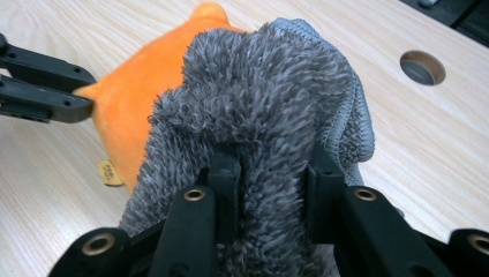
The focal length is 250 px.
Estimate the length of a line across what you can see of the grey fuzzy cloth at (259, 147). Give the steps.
Real span ~ 9.4 cm
Edge pixels: (153, 114), (360, 178)
Span in the image = sqrt((360 - 153)**2 + (178 - 114)**2) = 217 px
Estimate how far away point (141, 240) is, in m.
0.064
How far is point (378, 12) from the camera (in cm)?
30.8
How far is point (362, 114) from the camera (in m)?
0.106
